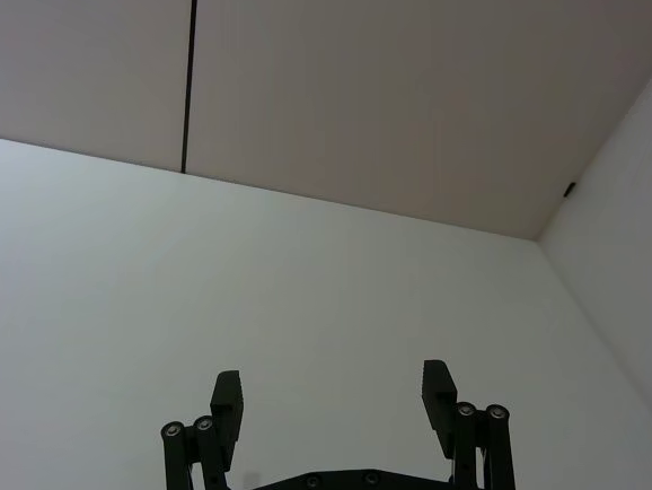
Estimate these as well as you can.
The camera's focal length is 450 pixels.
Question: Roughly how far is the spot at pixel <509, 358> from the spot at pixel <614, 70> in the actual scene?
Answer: 281 mm

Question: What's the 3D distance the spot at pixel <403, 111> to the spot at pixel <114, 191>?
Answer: 283 mm

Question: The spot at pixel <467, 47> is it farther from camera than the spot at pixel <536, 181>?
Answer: no

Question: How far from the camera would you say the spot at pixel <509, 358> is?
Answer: The camera is 390 mm from the spot at pixel <509, 358>.

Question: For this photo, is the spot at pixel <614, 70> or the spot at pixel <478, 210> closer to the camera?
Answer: It's the spot at pixel <614, 70>.

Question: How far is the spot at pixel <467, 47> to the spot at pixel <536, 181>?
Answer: Close to 173 mm.

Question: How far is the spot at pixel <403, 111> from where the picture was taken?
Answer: Maybe 427 mm.

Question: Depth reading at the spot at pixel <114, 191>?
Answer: Depth: 411 mm.

